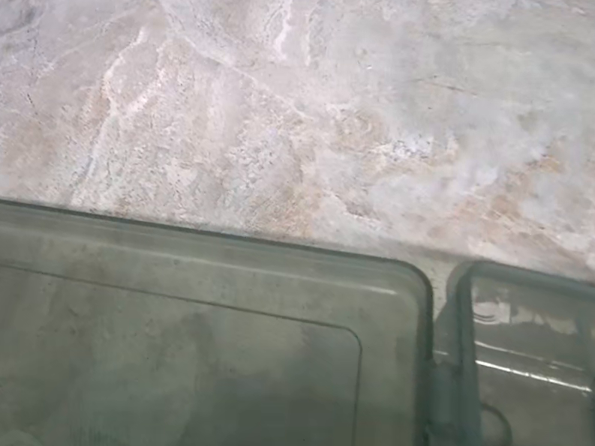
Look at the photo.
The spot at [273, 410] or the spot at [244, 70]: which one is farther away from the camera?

the spot at [244, 70]

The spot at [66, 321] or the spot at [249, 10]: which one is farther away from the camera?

the spot at [249, 10]

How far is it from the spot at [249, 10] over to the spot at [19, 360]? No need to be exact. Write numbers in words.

twenty-three centimetres

